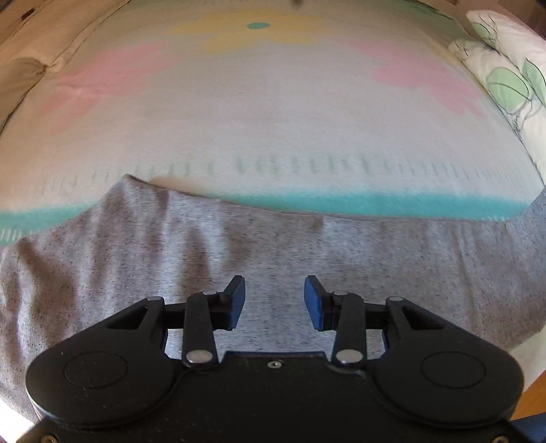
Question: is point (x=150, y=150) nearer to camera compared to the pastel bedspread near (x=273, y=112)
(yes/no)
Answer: Yes.

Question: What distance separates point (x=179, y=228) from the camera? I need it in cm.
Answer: Around 19.1 cm.

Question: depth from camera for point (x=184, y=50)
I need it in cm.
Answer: Around 33.7 cm.

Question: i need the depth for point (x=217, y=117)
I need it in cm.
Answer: Around 26.9 cm.

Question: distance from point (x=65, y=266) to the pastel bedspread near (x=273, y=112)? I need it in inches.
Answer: Around 10.6 in.

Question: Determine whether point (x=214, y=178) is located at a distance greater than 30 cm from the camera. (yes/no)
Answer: No.

